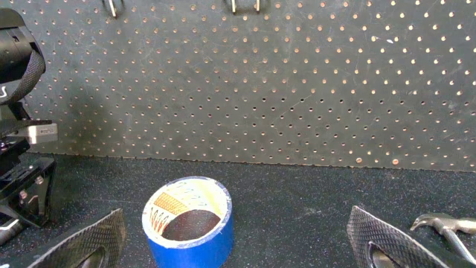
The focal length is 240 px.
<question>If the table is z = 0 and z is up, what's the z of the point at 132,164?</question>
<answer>Around 0.0 cm.</answer>
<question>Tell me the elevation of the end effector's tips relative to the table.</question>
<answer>Around 15.5 cm.</answer>
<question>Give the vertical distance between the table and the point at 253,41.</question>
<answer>Around 17.7 cm.</answer>
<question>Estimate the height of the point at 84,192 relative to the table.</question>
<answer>Around 0.0 cm.</answer>
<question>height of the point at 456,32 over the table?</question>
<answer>Around 18.3 cm.</answer>
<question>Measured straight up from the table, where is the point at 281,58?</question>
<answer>Around 15.6 cm.</answer>
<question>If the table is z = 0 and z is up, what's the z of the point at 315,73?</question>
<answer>Around 13.8 cm.</answer>
